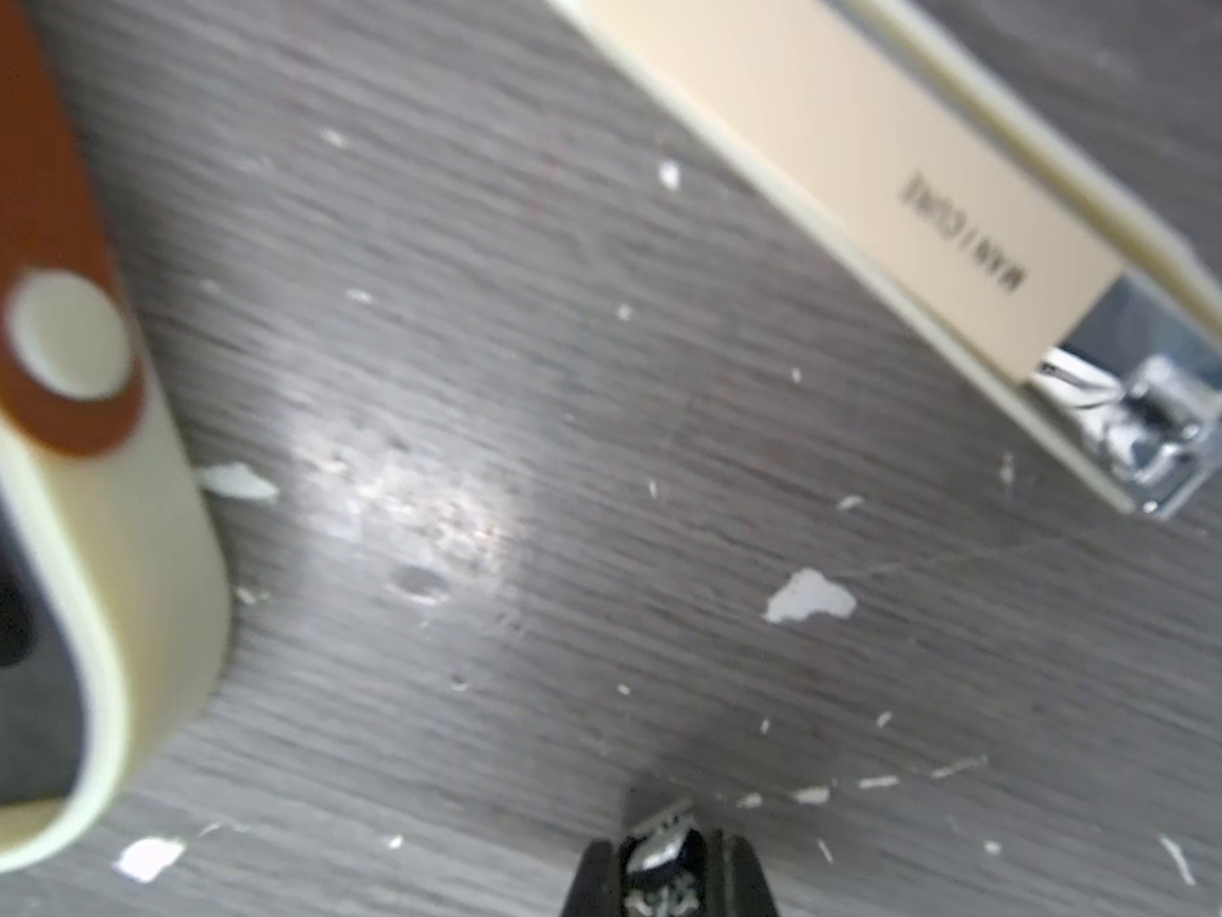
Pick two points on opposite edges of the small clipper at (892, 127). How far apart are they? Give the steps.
Actual span ≈ 2.2 cm
Edges: (803, 228), (962, 50)
Span in the image = √((962 - 803)² + (228 - 50)²) = 239 px
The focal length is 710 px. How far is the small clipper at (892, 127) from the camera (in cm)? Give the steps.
Distance = focal length × actual span / span in the image = 710 × 2.2 / 239 = 6.5 cm
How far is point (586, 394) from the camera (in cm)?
8.2
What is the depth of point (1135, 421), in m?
0.07
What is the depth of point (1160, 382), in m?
0.07
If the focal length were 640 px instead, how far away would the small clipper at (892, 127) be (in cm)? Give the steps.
Distance = focal length × actual span / span in the image = 640 × 2.2 / 239 = 5.9 cm
